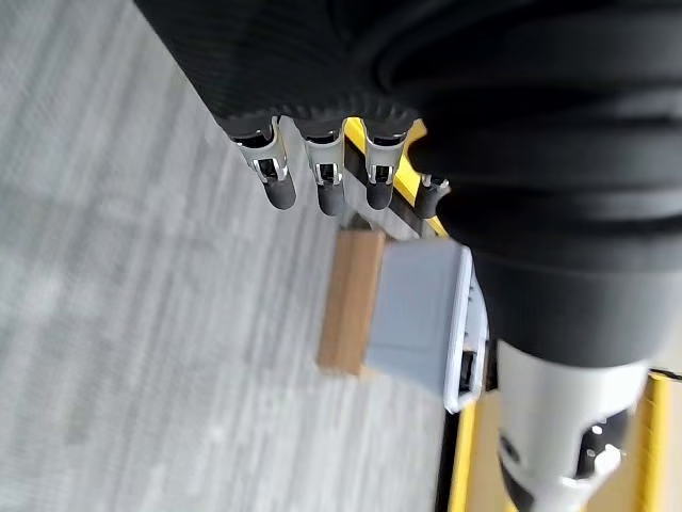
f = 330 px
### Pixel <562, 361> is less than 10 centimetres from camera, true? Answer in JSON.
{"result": true}

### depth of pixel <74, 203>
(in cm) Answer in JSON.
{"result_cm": 41.6}

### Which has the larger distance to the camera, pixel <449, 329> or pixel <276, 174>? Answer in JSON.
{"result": "pixel <449, 329>"}

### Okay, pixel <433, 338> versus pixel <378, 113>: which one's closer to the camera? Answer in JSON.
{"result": "pixel <378, 113>"}

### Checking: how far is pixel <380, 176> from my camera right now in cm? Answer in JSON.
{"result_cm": 17.1}

